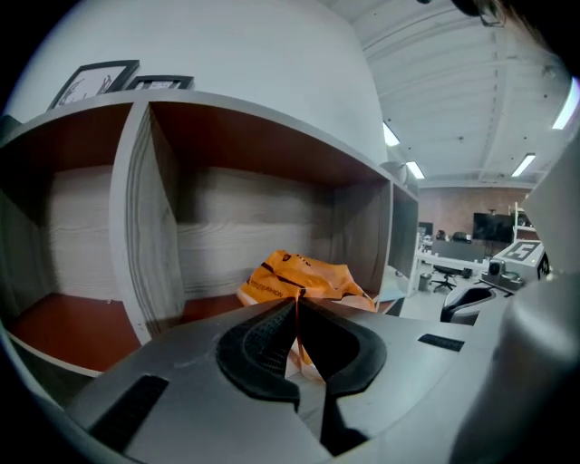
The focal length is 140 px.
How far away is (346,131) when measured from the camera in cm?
31.4

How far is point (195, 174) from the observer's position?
0.532 feet

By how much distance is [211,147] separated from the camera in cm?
11.9

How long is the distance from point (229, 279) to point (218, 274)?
0.020m

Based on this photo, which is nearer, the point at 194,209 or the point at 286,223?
the point at 194,209

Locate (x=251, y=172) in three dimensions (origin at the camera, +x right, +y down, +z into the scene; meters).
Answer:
(-0.066, -0.095, 0.206)

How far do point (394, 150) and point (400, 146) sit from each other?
0.219 m

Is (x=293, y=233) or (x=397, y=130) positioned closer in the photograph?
(x=293, y=233)

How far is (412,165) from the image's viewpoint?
88.05 inches

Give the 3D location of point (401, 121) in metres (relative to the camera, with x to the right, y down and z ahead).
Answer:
(1.749, -1.777, 1.499)

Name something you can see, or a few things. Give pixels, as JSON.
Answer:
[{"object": "crumpled orange wrapper", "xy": [304, 276]}]

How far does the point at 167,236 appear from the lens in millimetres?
119

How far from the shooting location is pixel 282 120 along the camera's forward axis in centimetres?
8.9

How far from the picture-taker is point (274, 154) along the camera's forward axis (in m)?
0.145

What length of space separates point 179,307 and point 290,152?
9.11 inches

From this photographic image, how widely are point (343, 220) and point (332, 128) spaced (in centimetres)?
23.2

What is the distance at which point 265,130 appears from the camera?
0.319 ft
